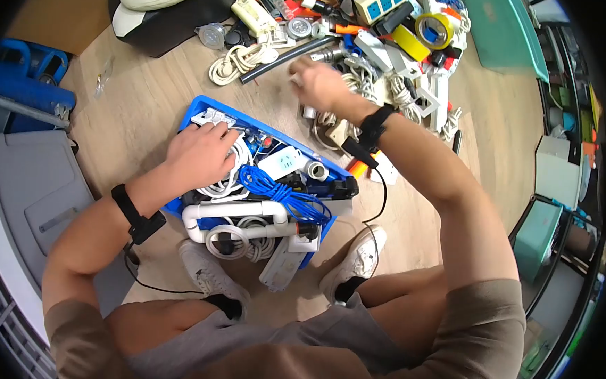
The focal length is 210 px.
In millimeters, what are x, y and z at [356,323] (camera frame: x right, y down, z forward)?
(97, 230, 309)

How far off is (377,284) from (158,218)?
396mm

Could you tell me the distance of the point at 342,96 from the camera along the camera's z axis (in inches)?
13.23

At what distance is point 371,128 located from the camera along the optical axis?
12.12 inches

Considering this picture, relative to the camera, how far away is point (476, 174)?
0.735 m

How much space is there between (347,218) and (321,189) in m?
0.192

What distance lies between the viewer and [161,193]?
10.01 inches

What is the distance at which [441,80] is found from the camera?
458 millimetres

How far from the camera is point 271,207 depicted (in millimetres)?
424

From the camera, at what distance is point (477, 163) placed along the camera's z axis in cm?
72.0

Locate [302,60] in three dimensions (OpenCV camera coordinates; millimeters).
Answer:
(2, -255, 368)

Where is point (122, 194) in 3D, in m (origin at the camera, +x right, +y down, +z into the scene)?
(-0.245, 0.006, 0.214)

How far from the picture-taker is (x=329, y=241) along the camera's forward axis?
662mm

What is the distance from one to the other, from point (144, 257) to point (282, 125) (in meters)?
0.605

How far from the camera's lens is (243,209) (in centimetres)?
45.1

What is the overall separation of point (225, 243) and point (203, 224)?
0.081m

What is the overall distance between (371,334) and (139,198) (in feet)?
1.308

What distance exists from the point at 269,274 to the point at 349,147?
342mm
